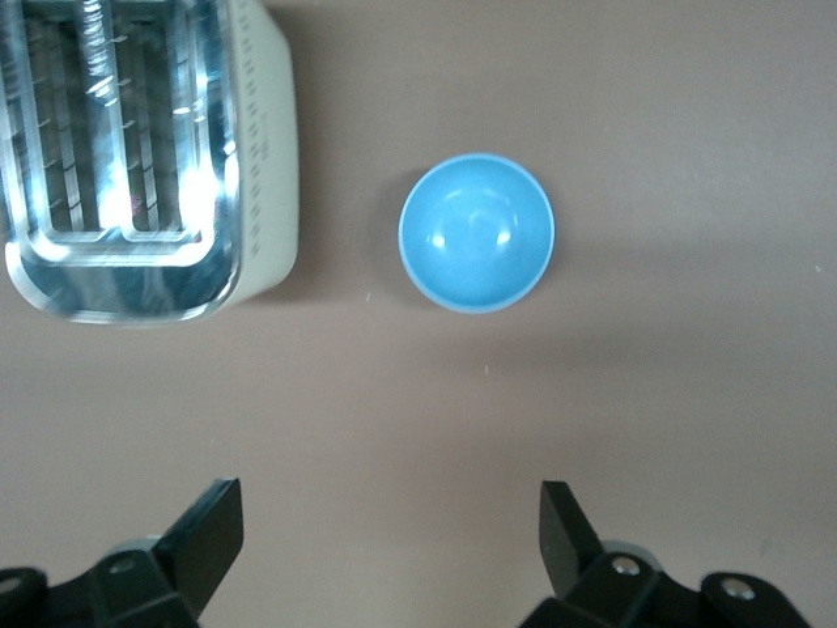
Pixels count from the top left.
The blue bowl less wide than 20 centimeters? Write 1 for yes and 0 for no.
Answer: 1
